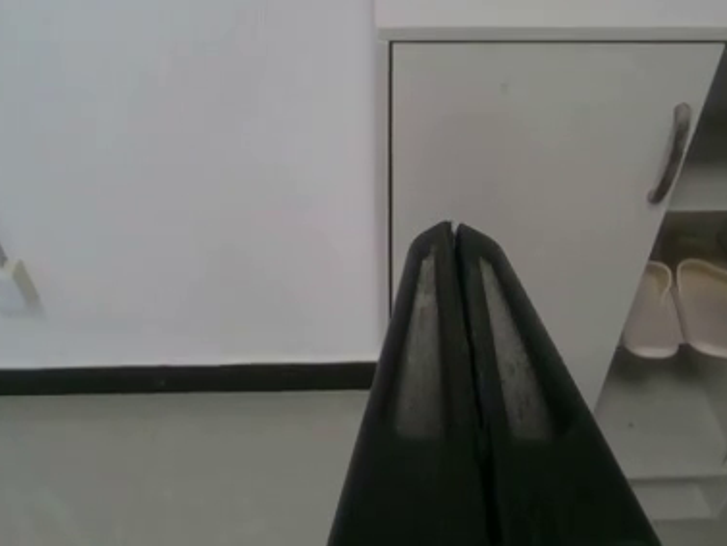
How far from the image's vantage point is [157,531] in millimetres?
836

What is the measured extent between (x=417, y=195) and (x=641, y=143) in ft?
0.516

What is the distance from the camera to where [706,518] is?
81.8cm

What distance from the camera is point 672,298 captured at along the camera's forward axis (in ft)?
2.228

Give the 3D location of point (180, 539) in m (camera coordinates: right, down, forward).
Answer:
(-0.233, 0.341, 0.826)

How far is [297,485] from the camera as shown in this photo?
87.2cm

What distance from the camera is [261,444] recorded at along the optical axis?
0.916 meters

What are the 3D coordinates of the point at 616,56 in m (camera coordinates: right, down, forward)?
(0.155, -0.133, 0.380)

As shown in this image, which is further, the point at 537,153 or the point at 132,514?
the point at 132,514

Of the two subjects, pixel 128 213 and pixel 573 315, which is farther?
pixel 128 213

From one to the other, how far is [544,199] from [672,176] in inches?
3.53

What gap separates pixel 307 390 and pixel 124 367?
26.8 centimetres

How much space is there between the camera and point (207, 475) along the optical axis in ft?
2.910

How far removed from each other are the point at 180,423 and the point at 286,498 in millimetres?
202

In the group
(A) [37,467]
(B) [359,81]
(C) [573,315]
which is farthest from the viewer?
(A) [37,467]

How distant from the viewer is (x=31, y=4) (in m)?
0.604

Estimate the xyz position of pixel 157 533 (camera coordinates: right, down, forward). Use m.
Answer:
(-0.265, 0.336, 0.834)

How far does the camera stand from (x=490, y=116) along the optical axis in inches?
15.92

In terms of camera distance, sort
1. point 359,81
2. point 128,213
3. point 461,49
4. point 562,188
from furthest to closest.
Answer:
1. point 128,213
2. point 359,81
3. point 562,188
4. point 461,49

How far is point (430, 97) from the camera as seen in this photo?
0.393 m

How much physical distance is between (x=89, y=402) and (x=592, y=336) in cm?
75.8

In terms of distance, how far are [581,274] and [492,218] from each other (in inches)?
3.99

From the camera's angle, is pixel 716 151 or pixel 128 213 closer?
pixel 716 151
